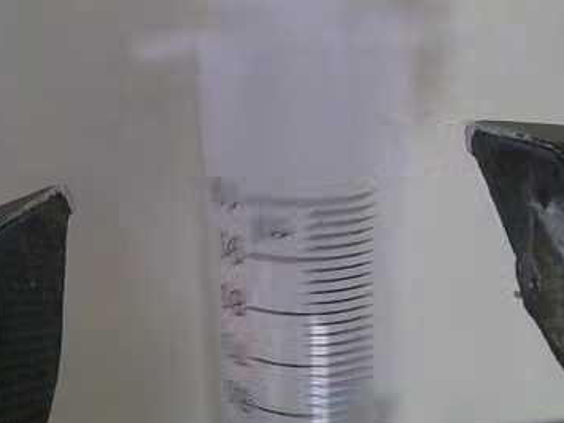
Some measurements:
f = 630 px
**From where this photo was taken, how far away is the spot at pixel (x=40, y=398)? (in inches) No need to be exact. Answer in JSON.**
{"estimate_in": 3}

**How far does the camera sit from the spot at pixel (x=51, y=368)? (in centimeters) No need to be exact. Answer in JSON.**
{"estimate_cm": 8}

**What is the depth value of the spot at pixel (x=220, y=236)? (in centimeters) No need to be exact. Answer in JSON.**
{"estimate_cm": 11}

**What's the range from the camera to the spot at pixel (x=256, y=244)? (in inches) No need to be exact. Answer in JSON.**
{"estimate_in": 4}

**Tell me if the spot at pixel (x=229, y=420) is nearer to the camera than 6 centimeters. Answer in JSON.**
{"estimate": false}

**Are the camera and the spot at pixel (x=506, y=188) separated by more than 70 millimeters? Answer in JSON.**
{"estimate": true}

